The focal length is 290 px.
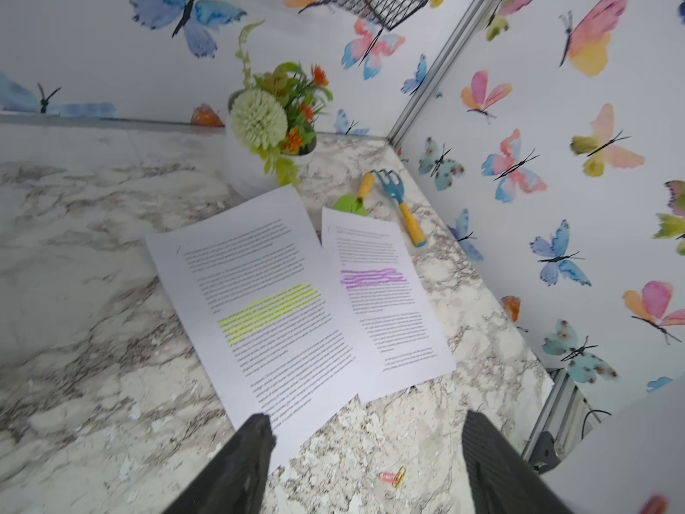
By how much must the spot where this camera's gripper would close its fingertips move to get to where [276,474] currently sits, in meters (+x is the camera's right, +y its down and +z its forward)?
(-0.075, 0.164, 0.212)

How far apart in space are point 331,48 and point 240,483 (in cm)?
65.2

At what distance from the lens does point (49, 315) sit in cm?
29.5

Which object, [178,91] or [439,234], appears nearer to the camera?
[178,91]

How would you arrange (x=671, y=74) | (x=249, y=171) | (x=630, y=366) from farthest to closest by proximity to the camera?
(x=630, y=366) > (x=671, y=74) > (x=249, y=171)

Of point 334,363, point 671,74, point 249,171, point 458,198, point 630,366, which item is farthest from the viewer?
point 458,198

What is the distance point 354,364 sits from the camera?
41.1 centimetres

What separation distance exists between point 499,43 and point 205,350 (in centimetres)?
81.6

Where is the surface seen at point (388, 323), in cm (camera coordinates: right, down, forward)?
(8.1, 10.6, 48.0)

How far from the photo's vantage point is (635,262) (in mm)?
530

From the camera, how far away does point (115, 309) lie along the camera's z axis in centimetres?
32.1

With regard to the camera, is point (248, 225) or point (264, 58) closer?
point (248, 225)

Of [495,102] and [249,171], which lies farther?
[495,102]

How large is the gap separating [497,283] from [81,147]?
85.0 centimetres

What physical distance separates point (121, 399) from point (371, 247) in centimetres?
40.7

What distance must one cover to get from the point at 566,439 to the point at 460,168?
0.615m

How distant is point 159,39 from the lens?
0.423 metres

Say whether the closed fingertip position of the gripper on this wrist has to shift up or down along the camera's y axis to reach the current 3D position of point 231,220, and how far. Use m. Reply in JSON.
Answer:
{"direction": "up", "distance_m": 0.101}

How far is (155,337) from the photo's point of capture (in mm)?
325

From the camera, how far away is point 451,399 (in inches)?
17.99

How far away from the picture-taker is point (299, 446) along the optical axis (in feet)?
1.079

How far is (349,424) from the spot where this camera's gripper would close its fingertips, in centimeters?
31.0

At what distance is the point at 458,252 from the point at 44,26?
0.753m

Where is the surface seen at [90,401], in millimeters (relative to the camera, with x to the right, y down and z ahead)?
(-228, 124, 276)

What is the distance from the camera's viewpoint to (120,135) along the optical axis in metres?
0.436

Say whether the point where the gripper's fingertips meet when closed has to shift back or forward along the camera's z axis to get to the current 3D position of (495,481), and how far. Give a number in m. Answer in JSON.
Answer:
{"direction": "back", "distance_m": 0.033}

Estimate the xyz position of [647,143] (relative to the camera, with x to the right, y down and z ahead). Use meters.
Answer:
(0.560, -0.196, 0.493)
